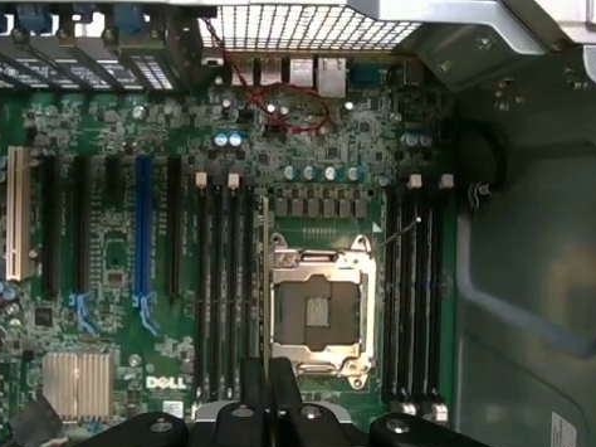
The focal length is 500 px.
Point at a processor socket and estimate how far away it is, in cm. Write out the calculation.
Position in the image: (321, 288)
Endpoints: (321, 374), (323, 249)
Size in pixels = √((323 - 321)² + (374 - 249)²) = 125 px
Actual size ≈ 8.2 cm
Depth = focal length · actual size / size in pixels = 500 · 8.2 / 125 = 32.8 cm
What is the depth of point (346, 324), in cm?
32.9
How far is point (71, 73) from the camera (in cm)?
27.9
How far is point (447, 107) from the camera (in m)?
0.33
